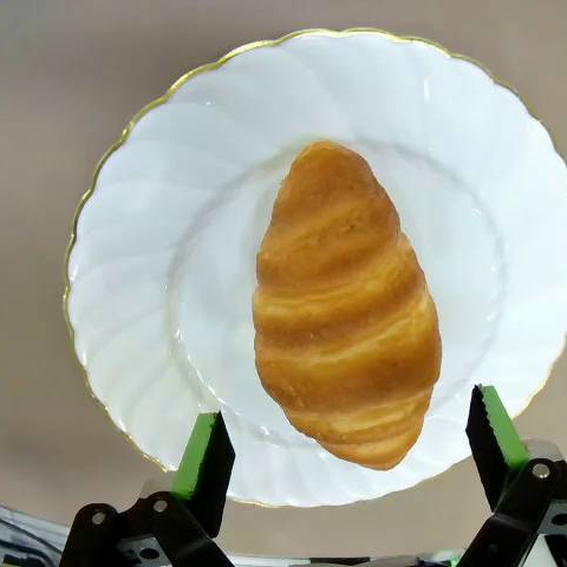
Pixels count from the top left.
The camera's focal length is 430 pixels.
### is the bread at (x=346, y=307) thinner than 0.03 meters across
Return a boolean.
false

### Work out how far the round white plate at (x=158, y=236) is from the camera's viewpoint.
roughly 0.145 meters

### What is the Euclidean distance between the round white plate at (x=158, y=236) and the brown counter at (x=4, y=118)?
roughly 0.081 meters

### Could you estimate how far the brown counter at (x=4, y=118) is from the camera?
roughly 0.124 meters

